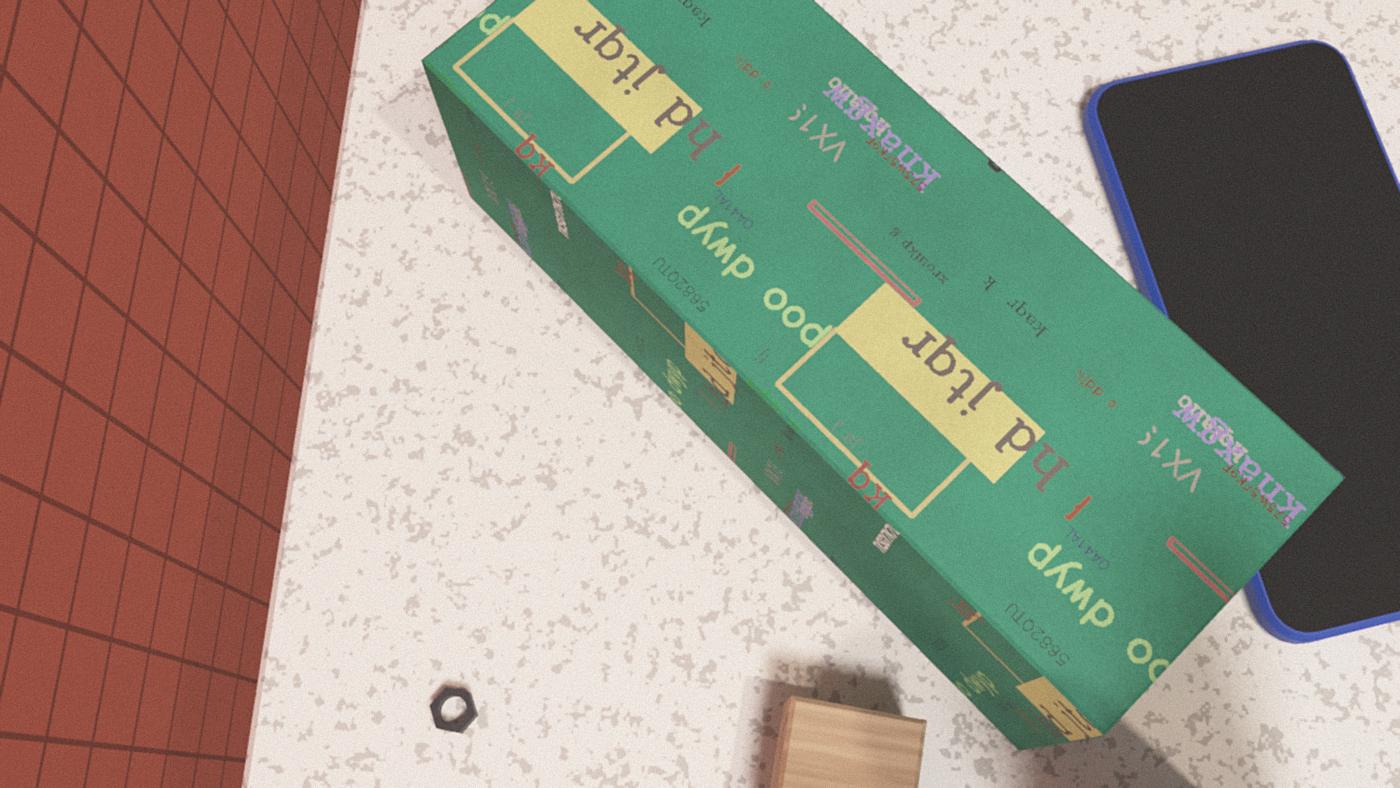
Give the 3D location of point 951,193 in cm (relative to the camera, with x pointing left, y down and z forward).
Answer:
(-5.3, -4.2, 29.1)

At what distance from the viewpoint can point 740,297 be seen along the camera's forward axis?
0.931 ft

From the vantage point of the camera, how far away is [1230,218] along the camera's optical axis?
0.36 metres

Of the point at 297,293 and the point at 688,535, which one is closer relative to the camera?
the point at 688,535

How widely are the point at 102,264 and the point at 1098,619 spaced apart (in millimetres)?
414

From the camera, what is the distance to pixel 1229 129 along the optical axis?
0.36 meters

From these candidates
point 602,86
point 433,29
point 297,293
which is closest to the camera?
point 602,86

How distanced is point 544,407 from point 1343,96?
22.6 centimetres

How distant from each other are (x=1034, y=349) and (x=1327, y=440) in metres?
0.11

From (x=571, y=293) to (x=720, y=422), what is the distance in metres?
0.06

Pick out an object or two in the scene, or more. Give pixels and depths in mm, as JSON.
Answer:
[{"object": "box", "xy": [883, 338], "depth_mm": 281}]

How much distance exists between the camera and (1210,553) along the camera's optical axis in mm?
269

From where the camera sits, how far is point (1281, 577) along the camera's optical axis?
0.33m

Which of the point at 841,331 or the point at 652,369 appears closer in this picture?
the point at 841,331

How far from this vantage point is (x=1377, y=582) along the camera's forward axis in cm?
33.2

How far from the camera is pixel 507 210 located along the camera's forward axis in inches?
13.43

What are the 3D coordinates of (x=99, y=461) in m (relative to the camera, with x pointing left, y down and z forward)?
(0.233, 0.026, 0.539)

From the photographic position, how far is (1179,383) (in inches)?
10.99
